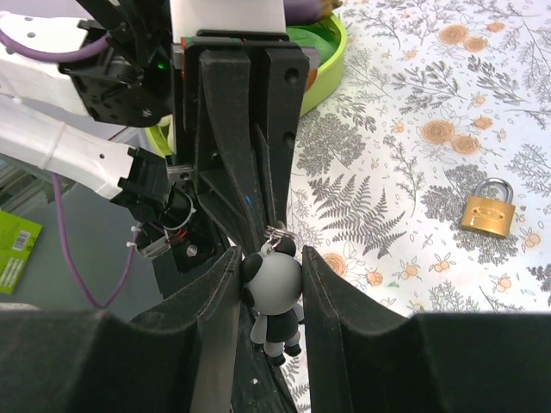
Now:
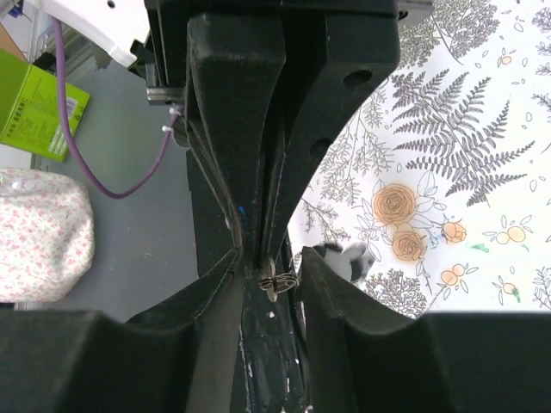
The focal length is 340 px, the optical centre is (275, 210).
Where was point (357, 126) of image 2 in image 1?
[292, 218]
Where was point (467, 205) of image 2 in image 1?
[378, 258]
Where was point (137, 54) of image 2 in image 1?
[122, 187]
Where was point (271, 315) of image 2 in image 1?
[255, 381]
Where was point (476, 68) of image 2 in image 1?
[360, 171]
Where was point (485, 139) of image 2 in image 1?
[377, 214]
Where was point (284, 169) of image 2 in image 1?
moved
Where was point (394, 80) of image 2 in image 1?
[310, 184]
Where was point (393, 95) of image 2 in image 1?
[312, 194]
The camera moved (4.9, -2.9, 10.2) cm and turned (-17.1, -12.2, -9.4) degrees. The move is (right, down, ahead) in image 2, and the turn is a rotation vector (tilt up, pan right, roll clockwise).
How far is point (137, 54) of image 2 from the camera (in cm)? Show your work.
In image 1: (122, 187)
Lens distortion: small
Corrected for the turn = (122, 187) rotated by (17.1, 12.2, 9.4) degrees = (209, 65)
Shift in x = 209 - 137 = 72 px
Pixels from centre = 209 - 275 = -66 px
Depth = (focal length * move right - pixels from centre * move ahead) / shift = (340 * 4.9 - (-66) * 10.2) / 72 = (1666 - (-673.2)) / 72 = 2339.2 / 72 = 32.5 cm
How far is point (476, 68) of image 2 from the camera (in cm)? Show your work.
In image 1: (360, 171)
Lens distortion: small
Corrected for the turn = (360, 171) rotated by (17.1, 12.2, 9.4) degrees = (469, 77)
Shift in y = 77 - 68 = 9 px, too small to triangulate
Depth by eye ≈ 30.9 cm
